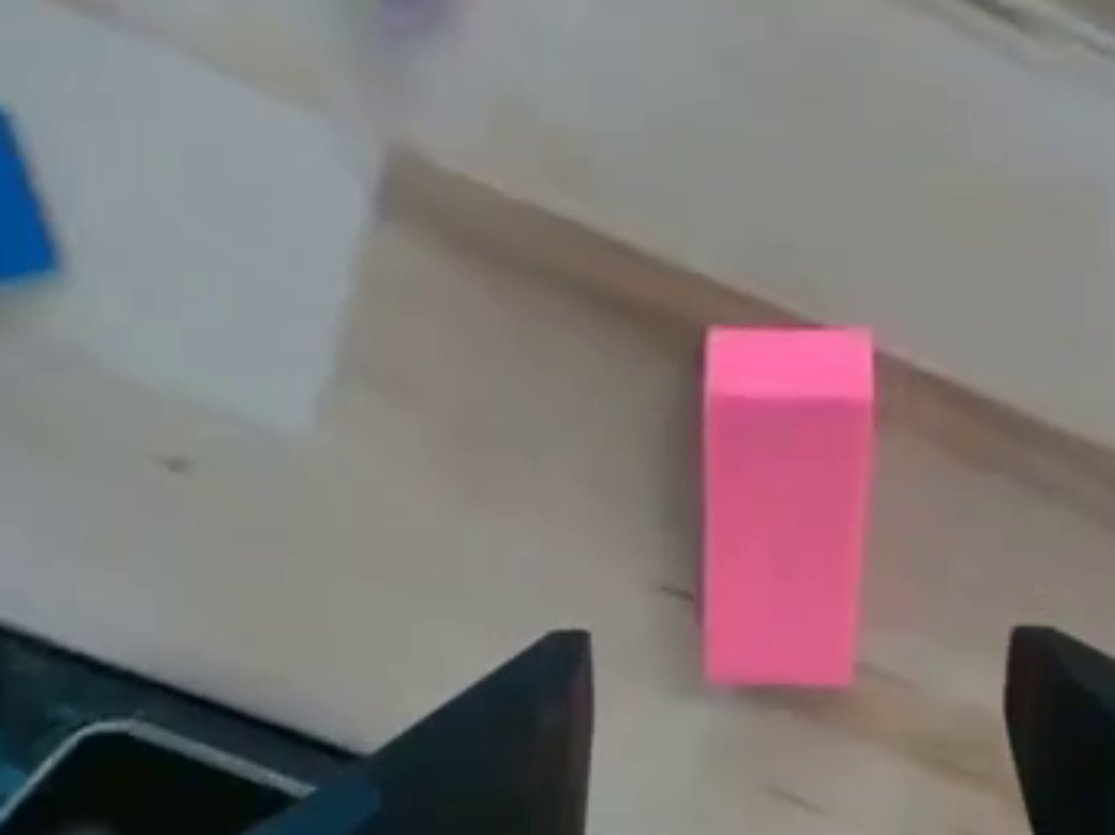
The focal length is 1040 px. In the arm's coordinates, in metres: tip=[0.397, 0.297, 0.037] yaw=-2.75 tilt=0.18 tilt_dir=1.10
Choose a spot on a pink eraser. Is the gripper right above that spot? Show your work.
Pink eraser: pixel (788, 505)
Spot straight below the gripper: (828, 529)
Gap right in the image ≈ -0.005 m
Gap up in the image ≈ 0.003 m
Image right, in the arm's axes = (cos(yaw), sin(yaw)) = (cos(-2.75), sin(-2.75)) = (-0.924, -0.382)
Image up, in the arm's axes = (-sin(yaw), cos(yaw)) = (0.382, -0.924)
Move = gap right × image right + gap up × image up = -0.005 × (-0.924, -0.382) + 0.003 × (0.382, -0.924) = (0.006, -0.001) m
New position = tip + move = (0.397, 0.297) + (0.006, -0.001) = (0.403, 0.296) m
Length of the move = √(0.006² + (-0.001)²) = 0.006 m
Lined up (within 0.02 m)? 0.006 < 0.02, so yes
